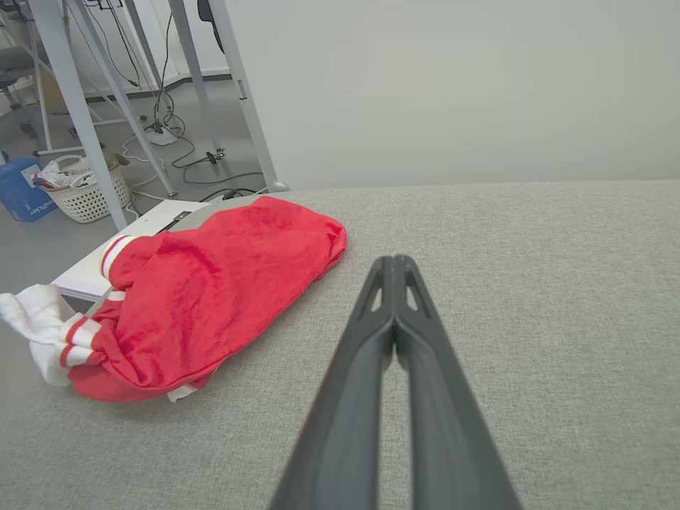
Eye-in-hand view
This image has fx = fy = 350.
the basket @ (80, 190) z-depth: 121.7 cm
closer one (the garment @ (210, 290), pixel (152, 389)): Pixel (152, 389)
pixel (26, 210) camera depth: 134.7 cm
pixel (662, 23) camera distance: 42.1 cm
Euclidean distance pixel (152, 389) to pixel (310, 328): 11.1 cm
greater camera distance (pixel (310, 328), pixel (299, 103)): Pixel (299, 103)
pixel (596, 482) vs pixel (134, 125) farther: Pixel (134, 125)
